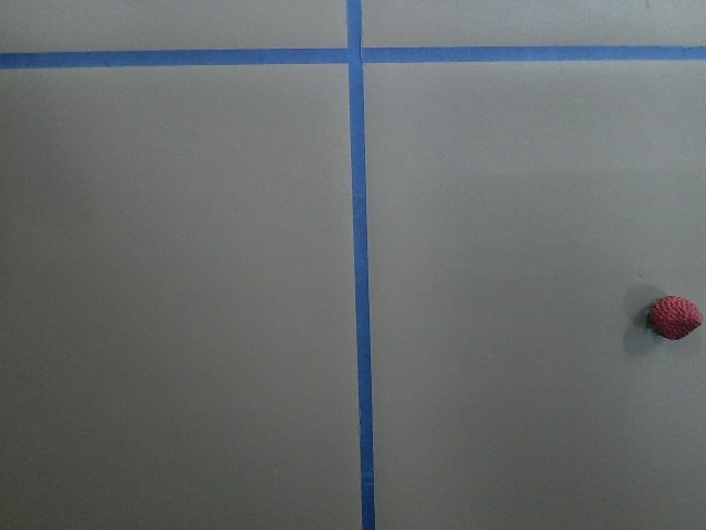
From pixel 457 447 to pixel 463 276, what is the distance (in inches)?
5.05

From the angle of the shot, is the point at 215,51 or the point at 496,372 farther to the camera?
the point at 496,372

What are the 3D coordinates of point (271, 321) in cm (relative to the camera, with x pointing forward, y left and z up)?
(36.1, 5.7, -3.8)

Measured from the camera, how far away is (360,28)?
1.119 ft

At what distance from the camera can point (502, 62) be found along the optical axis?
0.35 m

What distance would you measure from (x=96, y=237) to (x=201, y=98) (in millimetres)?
117

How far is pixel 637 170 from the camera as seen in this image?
0.36 m

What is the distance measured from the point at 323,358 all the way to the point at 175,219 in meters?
0.14

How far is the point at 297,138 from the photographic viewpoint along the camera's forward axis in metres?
0.35

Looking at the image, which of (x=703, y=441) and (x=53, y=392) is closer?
(x=53, y=392)

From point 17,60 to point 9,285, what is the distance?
0.15 meters

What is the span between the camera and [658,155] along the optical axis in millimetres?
365

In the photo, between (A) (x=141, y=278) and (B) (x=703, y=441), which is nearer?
(A) (x=141, y=278)

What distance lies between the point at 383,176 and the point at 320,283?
0.283ft

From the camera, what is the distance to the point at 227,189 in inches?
13.68

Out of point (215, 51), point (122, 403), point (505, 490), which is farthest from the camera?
point (505, 490)

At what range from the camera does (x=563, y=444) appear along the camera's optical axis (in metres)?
0.39

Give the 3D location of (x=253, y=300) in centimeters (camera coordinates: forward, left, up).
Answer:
(35.8, 7.0, -2.3)

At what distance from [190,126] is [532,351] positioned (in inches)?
11.32

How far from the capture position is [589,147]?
1.184 ft

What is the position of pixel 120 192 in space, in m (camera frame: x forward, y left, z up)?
(0.343, 0.156, 0.050)

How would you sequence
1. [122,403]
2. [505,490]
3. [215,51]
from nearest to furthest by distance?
[215,51]
[122,403]
[505,490]

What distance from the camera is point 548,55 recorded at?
13.83 inches
